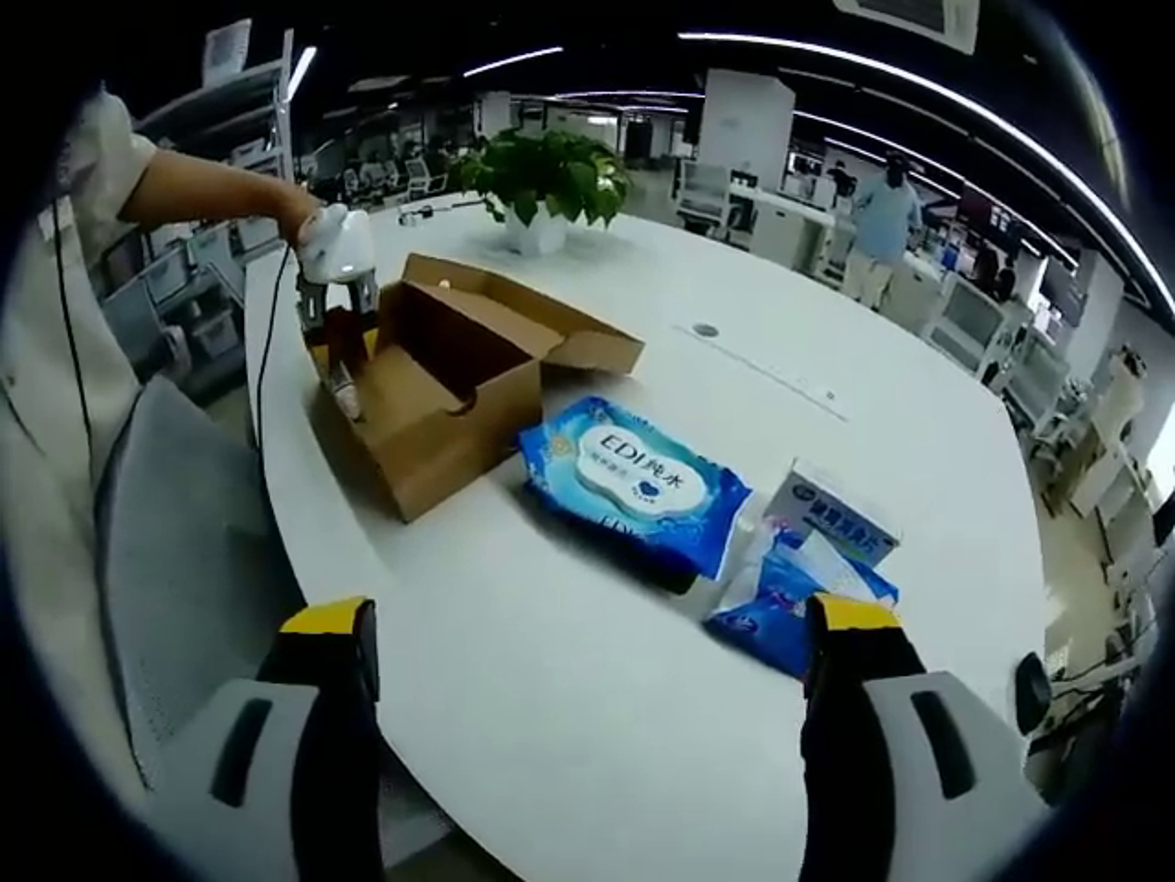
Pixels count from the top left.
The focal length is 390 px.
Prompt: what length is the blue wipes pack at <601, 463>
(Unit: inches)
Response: Roughly 6.8 inches at its longest.

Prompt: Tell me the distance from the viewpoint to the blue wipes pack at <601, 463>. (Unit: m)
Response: 0.300 metres, roughly.

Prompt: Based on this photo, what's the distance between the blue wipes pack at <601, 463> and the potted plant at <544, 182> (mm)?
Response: Just about 621 millimetres.

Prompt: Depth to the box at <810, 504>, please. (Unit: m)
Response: Around 0.273 metres.

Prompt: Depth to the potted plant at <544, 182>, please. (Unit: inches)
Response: 25.1 inches.

